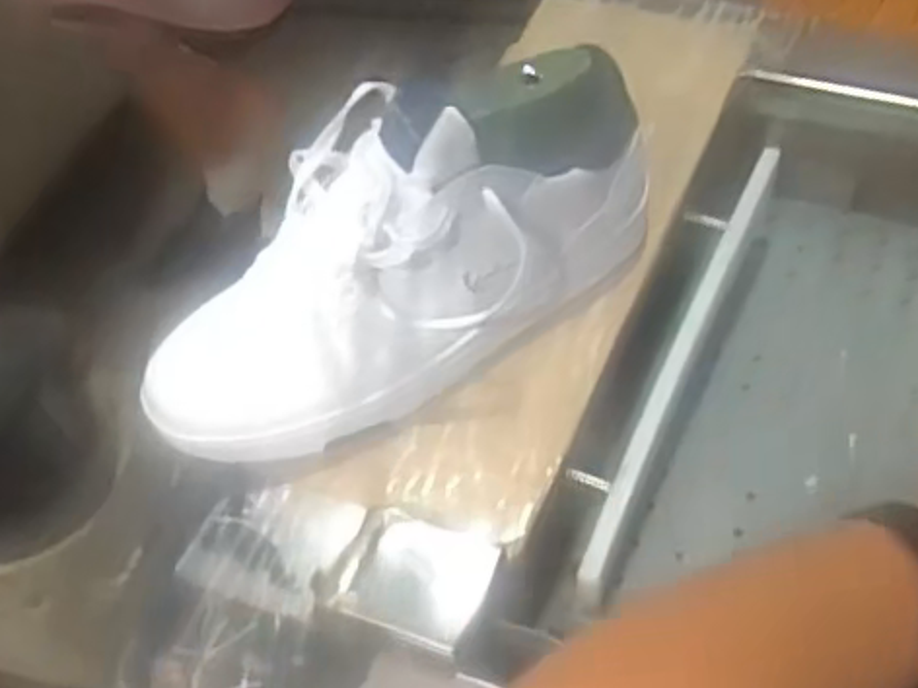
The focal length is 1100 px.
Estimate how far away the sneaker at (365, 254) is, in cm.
57.3
